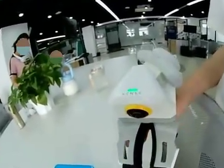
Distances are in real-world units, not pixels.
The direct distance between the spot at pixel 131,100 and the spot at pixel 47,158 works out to forty-two centimetres.
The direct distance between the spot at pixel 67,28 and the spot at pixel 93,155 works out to one hundred eighty-six centimetres.
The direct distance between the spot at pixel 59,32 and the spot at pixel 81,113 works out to four hundred eighty-six centimetres.
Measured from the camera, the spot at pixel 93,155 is thirty-two centimetres away.
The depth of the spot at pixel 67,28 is one hundred sixty-nine centimetres.
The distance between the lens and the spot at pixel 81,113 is fifty-six centimetres.
